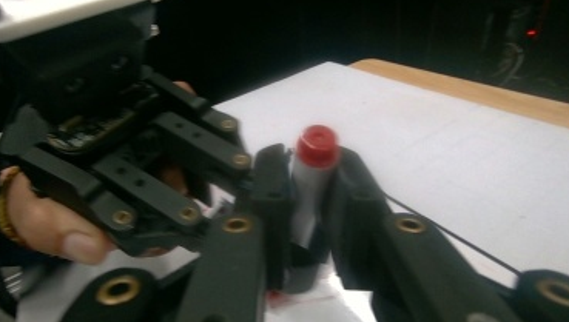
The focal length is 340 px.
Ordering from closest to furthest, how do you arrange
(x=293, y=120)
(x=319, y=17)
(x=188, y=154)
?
(x=188, y=154) → (x=293, y=120) → (x=319, y=17)

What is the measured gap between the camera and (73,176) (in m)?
0.13

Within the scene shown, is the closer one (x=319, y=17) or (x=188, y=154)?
(x=188, y=154)

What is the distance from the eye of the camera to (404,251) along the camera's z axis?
63mm

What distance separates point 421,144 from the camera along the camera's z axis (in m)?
0.35

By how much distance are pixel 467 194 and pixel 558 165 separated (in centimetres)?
9.3

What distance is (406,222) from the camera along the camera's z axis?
0.237 feet

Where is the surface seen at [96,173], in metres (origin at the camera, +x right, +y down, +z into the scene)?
(-0.075, 0.005, 0.131)

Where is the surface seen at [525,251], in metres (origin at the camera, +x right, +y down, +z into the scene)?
(0.164, 0.062, 0.230)

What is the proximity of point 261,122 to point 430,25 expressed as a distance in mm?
1292

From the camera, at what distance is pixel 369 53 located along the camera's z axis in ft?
4.57

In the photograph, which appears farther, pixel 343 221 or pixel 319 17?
pixel 319 17

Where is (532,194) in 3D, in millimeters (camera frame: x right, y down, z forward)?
(201, 27, 274)

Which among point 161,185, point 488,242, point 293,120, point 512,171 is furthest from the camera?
point 293,120

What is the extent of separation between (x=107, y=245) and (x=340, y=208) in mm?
108

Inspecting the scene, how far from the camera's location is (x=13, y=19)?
98 millimetres

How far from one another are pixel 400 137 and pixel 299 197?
0.30 meters

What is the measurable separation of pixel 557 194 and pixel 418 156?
0.11m

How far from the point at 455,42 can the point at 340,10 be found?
59.9cm

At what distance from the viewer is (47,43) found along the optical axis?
0.12 m

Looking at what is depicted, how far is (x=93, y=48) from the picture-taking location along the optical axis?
0.410ft

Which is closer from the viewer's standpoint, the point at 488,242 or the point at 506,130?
the point at 488,242

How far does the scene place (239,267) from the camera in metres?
0.06
